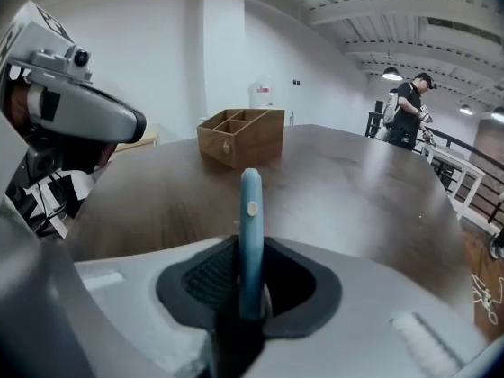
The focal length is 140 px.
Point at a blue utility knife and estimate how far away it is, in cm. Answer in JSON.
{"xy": [251, 233], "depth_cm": 8.6}
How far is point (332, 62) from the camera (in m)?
2.50
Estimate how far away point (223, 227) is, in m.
0.14
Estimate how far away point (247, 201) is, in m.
0.10
